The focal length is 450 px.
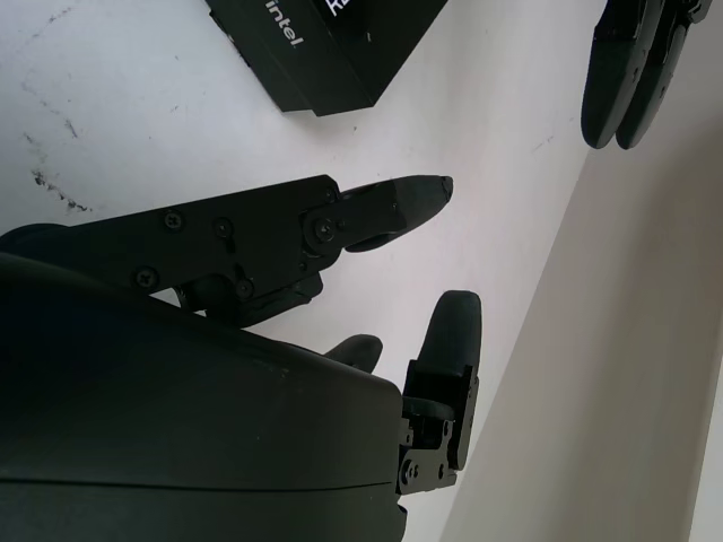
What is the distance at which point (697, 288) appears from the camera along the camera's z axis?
1033 mm

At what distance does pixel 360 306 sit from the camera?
0.354 meters

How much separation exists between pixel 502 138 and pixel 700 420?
0.772 m

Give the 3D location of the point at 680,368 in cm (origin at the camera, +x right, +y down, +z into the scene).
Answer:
(68.3, 21.4, 97.0)

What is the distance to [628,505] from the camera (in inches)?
33.77

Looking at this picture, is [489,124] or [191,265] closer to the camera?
[191,265]

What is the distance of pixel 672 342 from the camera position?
1002 mm

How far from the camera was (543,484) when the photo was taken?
88.8 centimetres

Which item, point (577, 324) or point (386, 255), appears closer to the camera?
point (386, 255)

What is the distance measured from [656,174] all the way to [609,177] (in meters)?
0.126

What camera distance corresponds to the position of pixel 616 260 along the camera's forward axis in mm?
1101

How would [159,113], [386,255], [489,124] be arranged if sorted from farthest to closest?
[489,124] → [386,255] → [159,113]

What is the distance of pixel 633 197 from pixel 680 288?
0.854 feet

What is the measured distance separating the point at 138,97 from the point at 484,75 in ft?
1.185

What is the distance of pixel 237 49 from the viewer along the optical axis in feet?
0.718

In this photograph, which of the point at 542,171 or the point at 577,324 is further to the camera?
the point at 577,324

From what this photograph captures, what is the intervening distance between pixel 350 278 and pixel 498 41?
0.319m

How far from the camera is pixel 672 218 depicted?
1113 millimetres

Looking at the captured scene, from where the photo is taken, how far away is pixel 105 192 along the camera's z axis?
18.7 centimetres

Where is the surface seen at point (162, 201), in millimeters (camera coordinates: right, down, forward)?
(-98, -33, 207)

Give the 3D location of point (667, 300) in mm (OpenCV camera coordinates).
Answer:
(703, 69, 1046)

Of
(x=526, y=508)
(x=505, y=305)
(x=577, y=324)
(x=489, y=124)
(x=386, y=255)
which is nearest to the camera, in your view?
(x=386, y=255)

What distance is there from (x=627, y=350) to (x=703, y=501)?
0.381 metres
